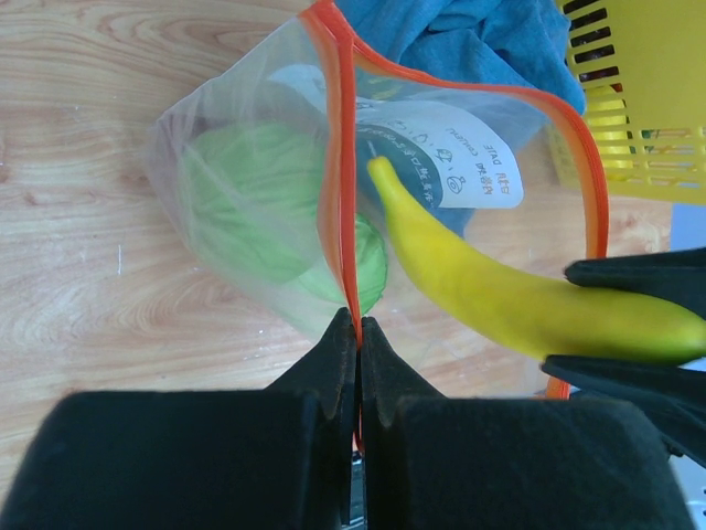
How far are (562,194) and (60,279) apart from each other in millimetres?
515

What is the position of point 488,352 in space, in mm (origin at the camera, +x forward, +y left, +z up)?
(497, -148, -97)

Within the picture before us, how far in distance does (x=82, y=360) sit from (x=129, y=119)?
179 mm

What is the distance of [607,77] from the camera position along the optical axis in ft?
1.25

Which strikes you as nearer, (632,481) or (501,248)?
(632,481)

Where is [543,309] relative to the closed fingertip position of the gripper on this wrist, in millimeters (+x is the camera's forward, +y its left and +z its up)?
(23, -74, 2)

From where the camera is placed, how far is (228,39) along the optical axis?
1.081 feet

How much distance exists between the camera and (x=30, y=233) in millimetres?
290

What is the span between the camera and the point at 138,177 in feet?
1.03

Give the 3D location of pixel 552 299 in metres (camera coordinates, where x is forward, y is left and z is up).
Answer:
(0.172, -0.077, -0.012)

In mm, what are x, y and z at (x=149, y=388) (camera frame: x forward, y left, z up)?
(337, 166, -94)

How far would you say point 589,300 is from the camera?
0.16 m

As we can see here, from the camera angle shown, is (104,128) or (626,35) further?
(626,35)

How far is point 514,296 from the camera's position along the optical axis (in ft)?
0.60

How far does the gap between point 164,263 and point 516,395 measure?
1.437 ft

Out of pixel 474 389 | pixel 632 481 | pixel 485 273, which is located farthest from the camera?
pixel 474 389

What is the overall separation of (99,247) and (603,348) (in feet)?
1.05

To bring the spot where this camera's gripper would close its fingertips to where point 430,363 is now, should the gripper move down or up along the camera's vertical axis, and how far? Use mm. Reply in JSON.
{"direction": "down", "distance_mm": 83}

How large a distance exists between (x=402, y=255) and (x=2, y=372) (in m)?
0.29

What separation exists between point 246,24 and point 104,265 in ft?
0.70

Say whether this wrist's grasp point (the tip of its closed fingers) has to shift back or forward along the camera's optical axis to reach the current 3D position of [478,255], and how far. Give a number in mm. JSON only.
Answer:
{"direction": "forward", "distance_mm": 60}

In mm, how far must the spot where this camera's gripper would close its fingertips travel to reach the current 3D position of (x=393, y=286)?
279

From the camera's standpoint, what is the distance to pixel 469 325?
0.672 ft

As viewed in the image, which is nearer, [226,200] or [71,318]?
[226,200]

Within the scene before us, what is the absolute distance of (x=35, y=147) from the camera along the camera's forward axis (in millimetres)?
285

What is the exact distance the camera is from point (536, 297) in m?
0.18

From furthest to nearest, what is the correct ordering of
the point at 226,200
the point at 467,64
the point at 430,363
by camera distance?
the point at 430,363 > the point at 467,64 > the point at 226,200
